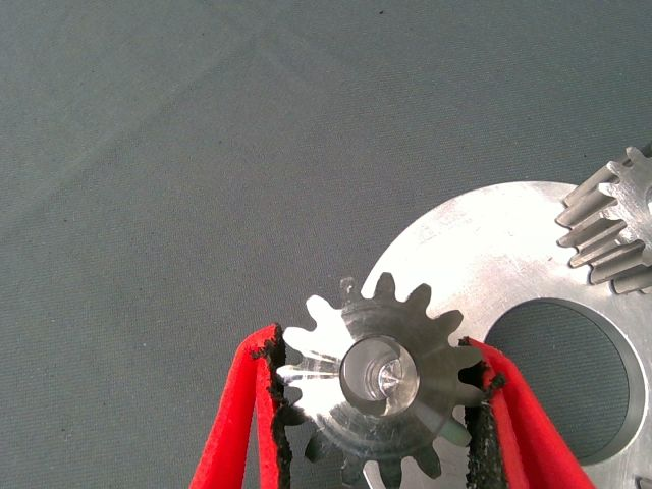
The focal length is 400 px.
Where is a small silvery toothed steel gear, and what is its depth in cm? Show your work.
Position in the image: (377, 376)
Edge pixels: (349, 278), (411, 457)
Apparent size = sqrt((411 - 349)^2 + (457 - 278)^2) = 189 px
True size: about 3.8 cm
Distance from the camera = focal length * true size / apparent size = 400 * 3.8 / 189 = 8.0 cm
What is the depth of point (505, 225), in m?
0.133
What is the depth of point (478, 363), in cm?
8.2
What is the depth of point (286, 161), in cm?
15.3
